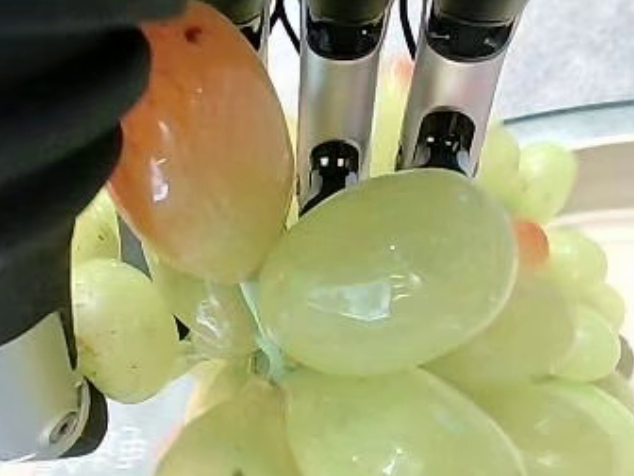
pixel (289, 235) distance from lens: 9 cm
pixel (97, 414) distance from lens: 10 cm
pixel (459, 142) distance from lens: 13 cm
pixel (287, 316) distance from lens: 8 cm
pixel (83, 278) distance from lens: 10 cm
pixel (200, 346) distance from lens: 11 cm
